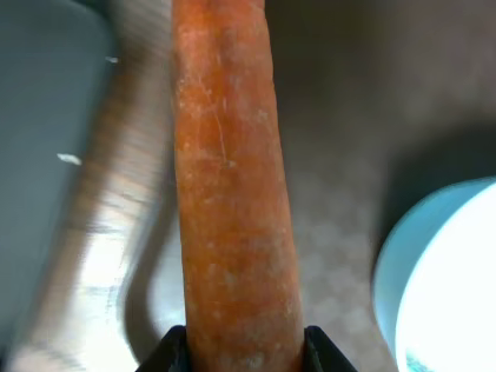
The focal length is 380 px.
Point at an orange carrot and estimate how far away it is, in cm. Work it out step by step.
Location: (238, 245)
Edges: (180, 215), (289, 207)
Size in pixels = sqrt((289 - 180)^2 + (215 - 207)^2) = 109 px
Physical size ≈ 2.5 cm
Depth = focal length * physical size / size in pixels = 380 * 2.5 / 109 = 8.7 cm
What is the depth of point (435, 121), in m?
0.179
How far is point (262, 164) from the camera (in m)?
0.084
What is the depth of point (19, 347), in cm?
17.5
